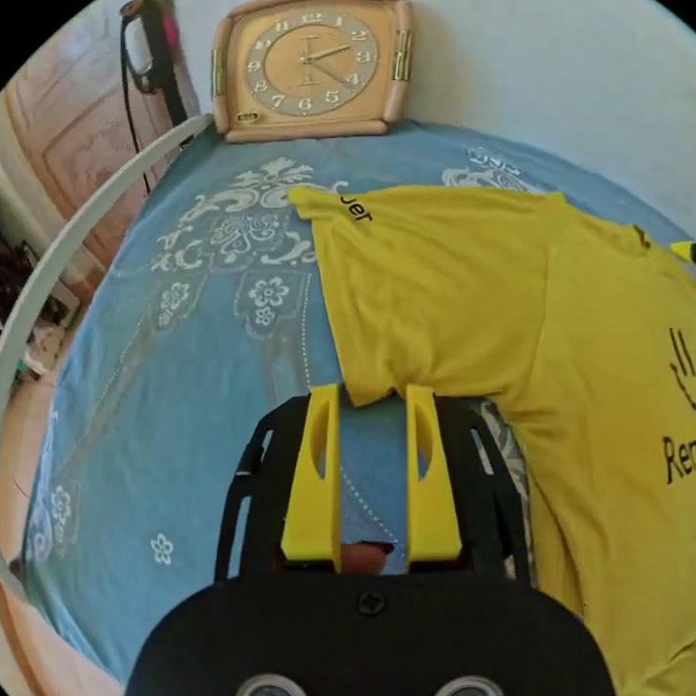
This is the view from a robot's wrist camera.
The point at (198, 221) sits 424 mm from the camera.
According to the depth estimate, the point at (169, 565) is 180 mm from the camera.
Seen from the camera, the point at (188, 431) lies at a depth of 247 mm.
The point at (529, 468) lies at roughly 200 mm from the camera.
